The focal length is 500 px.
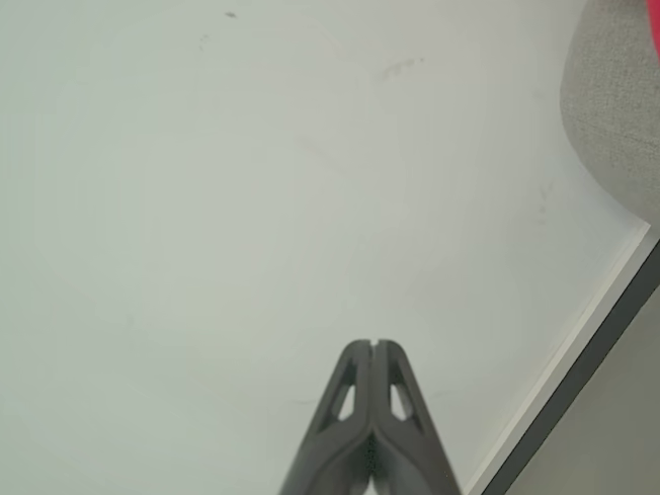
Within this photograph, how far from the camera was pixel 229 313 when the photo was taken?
24.33 inches

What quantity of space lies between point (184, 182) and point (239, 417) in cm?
32.0

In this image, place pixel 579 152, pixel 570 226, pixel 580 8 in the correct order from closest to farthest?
pixel 579 152 < pixel 580 8 < pixel 570 226

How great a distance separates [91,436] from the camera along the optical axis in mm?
675

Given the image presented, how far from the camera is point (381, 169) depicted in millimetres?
564

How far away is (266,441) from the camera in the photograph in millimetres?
684

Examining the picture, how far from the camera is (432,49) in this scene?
1.721 ft

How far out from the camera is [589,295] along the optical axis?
2.026 feet

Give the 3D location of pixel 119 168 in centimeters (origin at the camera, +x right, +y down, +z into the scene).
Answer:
(-22.1, -8.1, 56.2)

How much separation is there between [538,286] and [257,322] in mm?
359

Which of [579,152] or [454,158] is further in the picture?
[454,158]

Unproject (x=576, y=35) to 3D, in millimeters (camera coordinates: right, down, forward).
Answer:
(191, -164, 390)

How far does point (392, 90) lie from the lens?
538 millimetres

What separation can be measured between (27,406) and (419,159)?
59.2 centimetres

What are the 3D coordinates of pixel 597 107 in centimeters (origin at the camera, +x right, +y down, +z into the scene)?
(18.4, -9.7, 34.0)

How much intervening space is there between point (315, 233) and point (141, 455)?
0.41m

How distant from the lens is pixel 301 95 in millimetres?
539

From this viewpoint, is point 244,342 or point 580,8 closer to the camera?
point 580,8

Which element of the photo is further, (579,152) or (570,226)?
(570,226)

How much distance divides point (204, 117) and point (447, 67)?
10.04 inches

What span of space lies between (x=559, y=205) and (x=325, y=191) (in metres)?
0.28

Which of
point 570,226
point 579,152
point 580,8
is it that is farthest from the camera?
point 570,226

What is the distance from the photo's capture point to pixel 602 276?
24.04 inches
